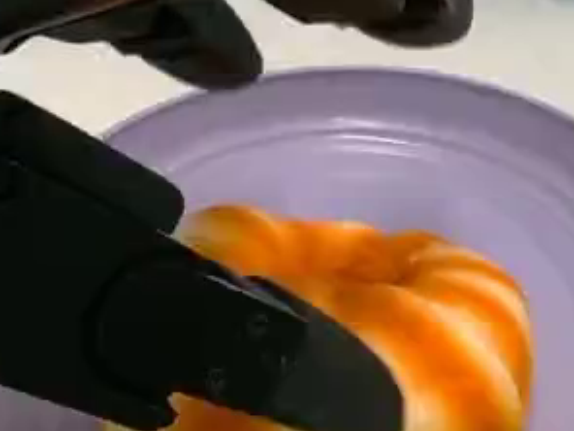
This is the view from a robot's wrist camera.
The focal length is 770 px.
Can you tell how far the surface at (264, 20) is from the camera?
14.4 inches
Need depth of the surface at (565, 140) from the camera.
9.4 inches
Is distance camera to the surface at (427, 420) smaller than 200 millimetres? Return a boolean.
true
